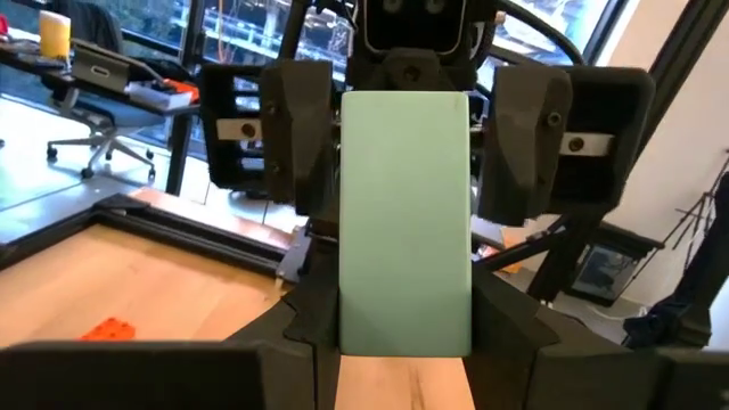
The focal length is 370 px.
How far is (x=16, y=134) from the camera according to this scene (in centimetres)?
272.7

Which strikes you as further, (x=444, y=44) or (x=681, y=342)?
(x=681, y=342)

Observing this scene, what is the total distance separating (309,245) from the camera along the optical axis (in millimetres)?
632

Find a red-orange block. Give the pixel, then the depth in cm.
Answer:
(108,330), 38.9 cm

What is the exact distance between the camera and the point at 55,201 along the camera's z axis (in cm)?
212.4

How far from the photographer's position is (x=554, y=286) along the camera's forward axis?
596 mm

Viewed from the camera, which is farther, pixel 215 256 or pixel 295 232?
pixel 295 232

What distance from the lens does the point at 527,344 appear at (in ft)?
0.201

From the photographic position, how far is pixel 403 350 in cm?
8.5

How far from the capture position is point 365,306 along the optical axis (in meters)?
0.086

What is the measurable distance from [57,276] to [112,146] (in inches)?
110.10

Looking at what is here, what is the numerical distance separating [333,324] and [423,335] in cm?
2.3

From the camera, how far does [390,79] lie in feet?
0.619

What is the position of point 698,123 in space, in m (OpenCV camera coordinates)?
(2.321, -0.596, 2.556)

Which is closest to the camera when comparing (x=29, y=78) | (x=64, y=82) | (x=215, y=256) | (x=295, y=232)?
(x=215, y=256)

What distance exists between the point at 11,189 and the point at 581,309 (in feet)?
12.959

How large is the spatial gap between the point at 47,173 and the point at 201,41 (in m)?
1.588

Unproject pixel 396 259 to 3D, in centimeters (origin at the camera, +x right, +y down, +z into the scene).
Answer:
(0.7, 1.2, 8.7)
